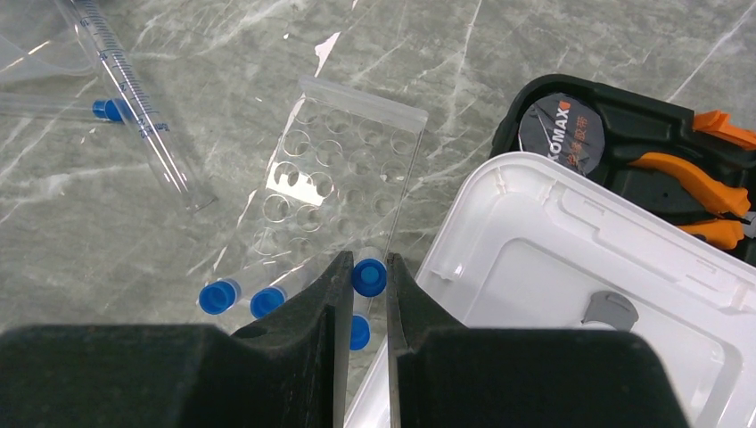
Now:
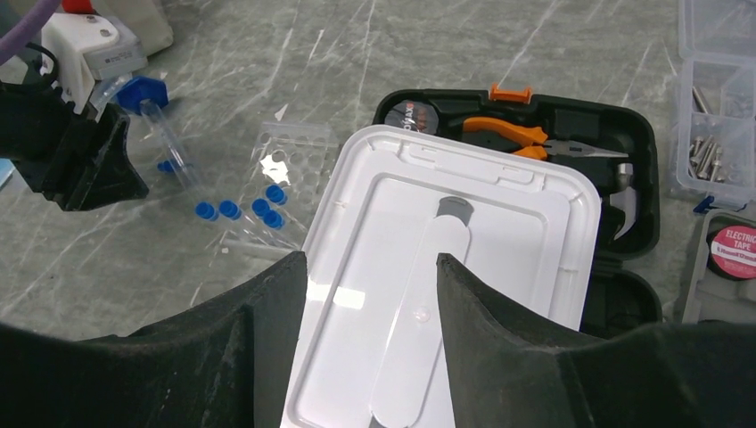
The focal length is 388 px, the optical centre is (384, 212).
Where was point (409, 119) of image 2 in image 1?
[561, 134]
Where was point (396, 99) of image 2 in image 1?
[545, 89]
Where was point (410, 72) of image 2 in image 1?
[554, 25]
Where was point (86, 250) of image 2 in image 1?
out of view
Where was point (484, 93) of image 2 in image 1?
[688, 116]
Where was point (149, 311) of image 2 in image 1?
hidden
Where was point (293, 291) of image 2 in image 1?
on the gripper
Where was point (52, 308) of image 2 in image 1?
out of view
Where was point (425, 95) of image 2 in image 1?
[594, 95]
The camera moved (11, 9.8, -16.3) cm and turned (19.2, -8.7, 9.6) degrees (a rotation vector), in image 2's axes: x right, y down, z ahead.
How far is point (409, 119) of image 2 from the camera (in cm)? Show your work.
In image 1: (561, 134)
Lens distortion: small
Without the rotation = (561, 134) rotated by (-19.2, 8.7, -9.6) degrees = (627, 229)
Parallax in x = 627 - 409 = 218 px
Pixels from centre = 627 - 384 = 243 px
Depth = (focal length * move right - pixels from centre * move ahead) / parallax = (388 * 11 - 243 * (-16.3)) / 218 = (4268 - (-3960.9)) / 218 = 8228.9 / 218 = 37.7 cm
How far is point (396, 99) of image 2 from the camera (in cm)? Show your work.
In image 1: (545, 89)
Lens distortion: small
Without the rotation = (545, 89) rotated by (-19.2, 8.7, -9.6) degrees = (594, 189)
Parallax in x = 594 - 396 = 198 px
Pixels from centre = 594 - 384 = 210 px
Depth = (focal length * move right - pixels from centre * move ahead) / parallax = (388 * 11 - 210 * (-16.3)) / 198 = (4268 - (-3423)) / 198 = 7691 / 198 = 38.8 cm
